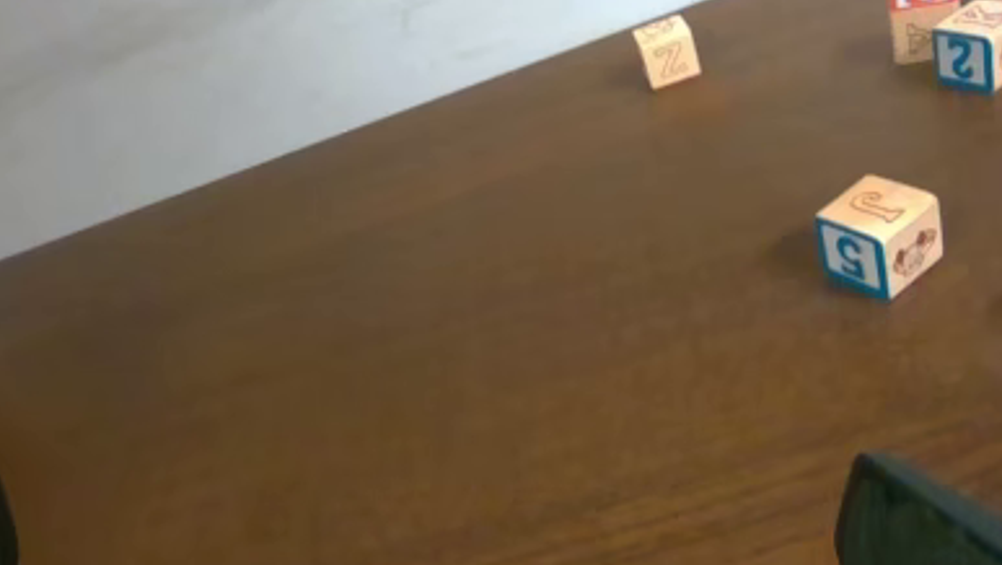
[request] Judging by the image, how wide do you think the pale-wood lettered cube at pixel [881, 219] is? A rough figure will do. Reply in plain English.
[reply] I'd put it at 5 centimeters.
